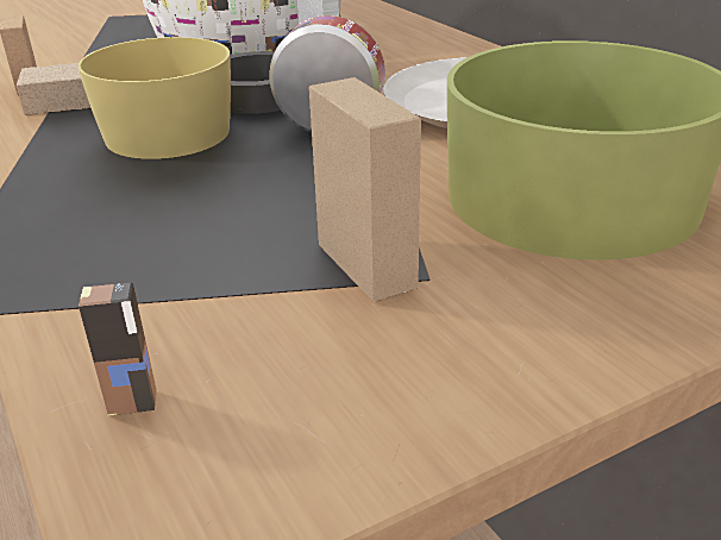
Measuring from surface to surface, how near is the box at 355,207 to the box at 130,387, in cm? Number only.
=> 12.2
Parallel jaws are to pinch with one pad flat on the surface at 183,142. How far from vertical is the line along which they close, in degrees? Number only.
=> 81
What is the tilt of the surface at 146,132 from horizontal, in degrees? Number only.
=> 82
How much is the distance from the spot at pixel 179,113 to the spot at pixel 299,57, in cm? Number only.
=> 9.7
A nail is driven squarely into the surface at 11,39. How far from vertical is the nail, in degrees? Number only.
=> 90
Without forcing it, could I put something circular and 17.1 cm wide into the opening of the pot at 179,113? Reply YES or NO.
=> NO
